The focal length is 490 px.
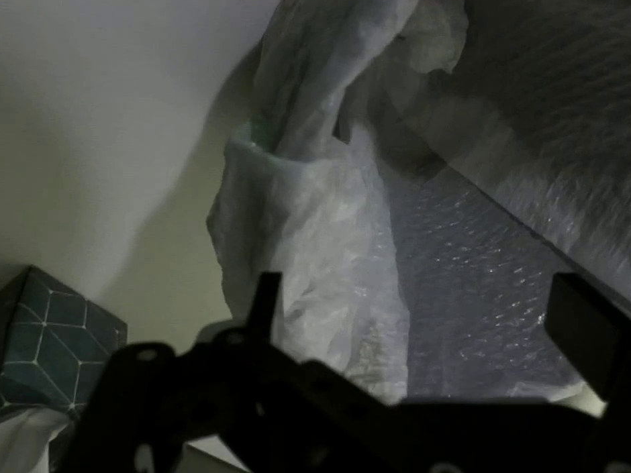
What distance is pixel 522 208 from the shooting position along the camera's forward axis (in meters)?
0.363

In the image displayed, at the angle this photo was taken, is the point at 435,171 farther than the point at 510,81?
Yes

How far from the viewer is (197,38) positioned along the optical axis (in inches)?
15.27

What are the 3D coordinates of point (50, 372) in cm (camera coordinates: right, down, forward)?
(-21.4, 10.9, 39.9)

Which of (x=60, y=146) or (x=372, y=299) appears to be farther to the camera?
(x=60, y=146)

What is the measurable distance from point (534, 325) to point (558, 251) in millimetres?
61

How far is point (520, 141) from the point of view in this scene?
1.211 feet

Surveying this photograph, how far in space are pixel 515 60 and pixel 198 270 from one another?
0.348m

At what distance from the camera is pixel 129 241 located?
0.471 m

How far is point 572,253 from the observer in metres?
0.334

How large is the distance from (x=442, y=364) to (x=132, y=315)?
1.145 feet

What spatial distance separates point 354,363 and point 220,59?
279 mm

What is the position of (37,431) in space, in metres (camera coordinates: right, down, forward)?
(-0.211, 0.148, 0.375)

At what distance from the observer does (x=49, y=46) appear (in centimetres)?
36.5

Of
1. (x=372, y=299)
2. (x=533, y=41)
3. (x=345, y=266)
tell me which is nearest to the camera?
(x=345, y=266)

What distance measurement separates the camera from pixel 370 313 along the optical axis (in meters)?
0.248

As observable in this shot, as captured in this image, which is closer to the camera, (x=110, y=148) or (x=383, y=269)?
(x=383, y=269)

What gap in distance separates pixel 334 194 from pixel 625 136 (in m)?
0.229

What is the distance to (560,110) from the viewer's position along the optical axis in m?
0.343

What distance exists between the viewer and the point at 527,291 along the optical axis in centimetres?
33.4

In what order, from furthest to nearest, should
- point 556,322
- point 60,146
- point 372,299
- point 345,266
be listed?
1. point 60,146
2. point 372,299
3. point 345,266
4. point 556,322

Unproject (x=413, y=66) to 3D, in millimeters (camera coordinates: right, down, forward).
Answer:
(76, -132, 381)

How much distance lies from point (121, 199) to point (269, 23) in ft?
0.658
